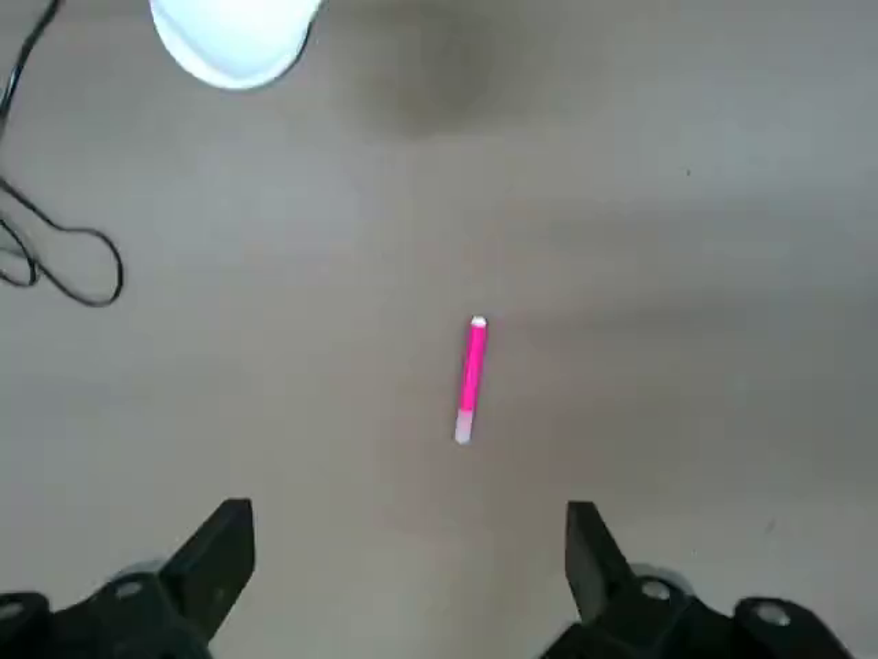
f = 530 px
To reach the pink pen at (x=469, y=379), the hand has to go right.
